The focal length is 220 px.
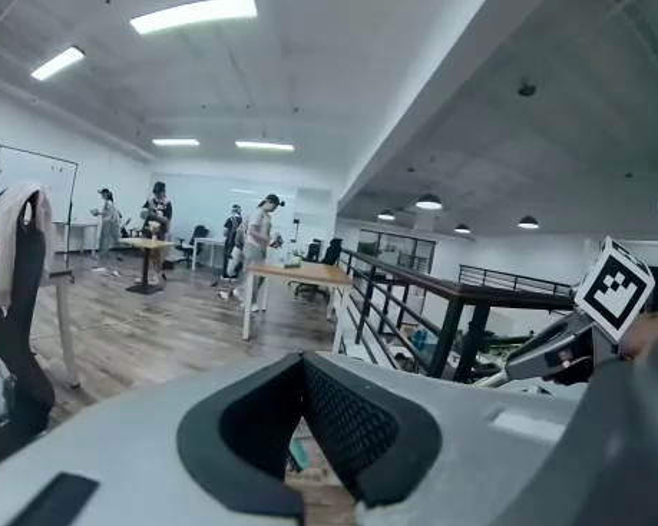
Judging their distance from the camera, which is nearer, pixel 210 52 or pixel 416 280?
pixel 416 280

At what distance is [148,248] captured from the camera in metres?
2.425

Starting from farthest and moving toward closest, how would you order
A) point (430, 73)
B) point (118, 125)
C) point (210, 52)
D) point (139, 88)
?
1. point (118, 125)
2. point (139, 88)
3. point (210, 52)
4. point (430, 73)

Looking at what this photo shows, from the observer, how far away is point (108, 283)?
2290 millimetres

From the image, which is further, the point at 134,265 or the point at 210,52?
the point at 134,265

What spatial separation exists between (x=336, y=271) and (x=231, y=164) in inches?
168.79

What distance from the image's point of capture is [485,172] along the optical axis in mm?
4659

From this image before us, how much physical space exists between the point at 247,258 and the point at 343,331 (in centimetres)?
147.6

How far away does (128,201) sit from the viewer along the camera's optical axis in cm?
409.1

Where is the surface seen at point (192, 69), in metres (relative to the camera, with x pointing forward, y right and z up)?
(2.392, -2.225, 3.269)

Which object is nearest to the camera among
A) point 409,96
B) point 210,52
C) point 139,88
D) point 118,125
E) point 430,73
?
point 430,73

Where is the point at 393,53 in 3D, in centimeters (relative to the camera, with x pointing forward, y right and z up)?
(212.7, 95.6, 274.9)

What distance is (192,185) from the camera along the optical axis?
15.701 feet

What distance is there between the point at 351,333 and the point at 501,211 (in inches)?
280.54

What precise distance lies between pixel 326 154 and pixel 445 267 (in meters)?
5.766

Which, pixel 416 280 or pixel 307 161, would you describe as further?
pixel 307 161

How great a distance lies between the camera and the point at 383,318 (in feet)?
5.346

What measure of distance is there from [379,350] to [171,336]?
1940 mm

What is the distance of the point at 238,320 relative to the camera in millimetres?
2437

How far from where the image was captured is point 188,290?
9.876 feet

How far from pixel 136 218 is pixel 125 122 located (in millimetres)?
2547

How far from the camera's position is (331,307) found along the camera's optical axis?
312.1 cm

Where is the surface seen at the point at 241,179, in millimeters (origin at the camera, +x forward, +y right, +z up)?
(4891, -2169, 2082)
